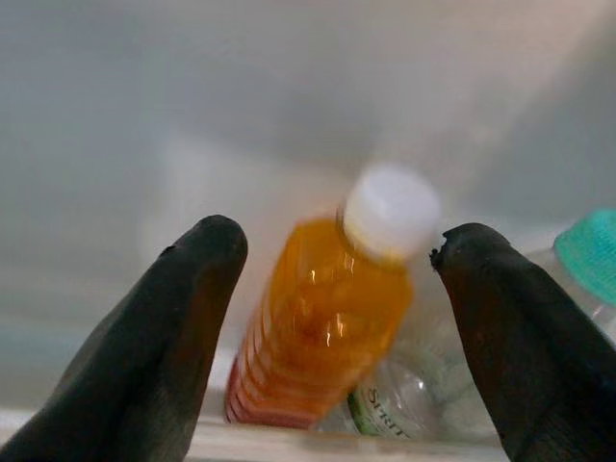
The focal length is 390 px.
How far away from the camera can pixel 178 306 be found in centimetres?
6.5

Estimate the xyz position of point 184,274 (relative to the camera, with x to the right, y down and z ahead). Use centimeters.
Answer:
(-2.3, 0.9, 7.3)

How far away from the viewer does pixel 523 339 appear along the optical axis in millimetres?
67

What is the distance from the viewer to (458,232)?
97 millimetres

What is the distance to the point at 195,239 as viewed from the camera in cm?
8.6

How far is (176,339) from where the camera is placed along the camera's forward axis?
0.06 metres

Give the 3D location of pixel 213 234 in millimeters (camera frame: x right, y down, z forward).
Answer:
(-22, 1, 89)

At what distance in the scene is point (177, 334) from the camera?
0.202 ft

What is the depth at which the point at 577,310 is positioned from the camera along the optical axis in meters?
0.07

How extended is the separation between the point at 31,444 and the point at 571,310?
0.09 meters

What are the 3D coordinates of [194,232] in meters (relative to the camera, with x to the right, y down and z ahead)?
(-0.027, 0.001, 0.092)

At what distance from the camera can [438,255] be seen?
0.10 metres

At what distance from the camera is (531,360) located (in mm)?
65
